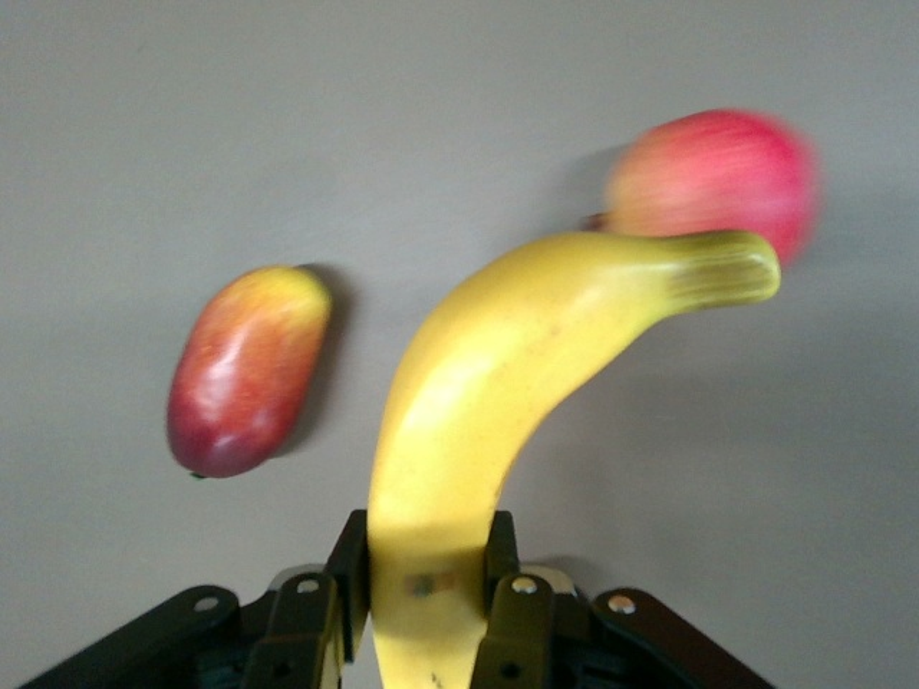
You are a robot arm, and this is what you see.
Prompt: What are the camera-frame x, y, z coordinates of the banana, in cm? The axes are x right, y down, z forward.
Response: (2.0, -0.9, 12.7)

